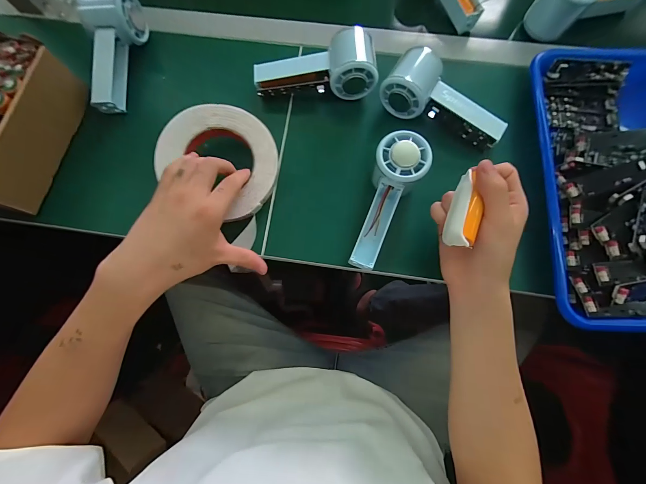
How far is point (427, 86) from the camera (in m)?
0.32
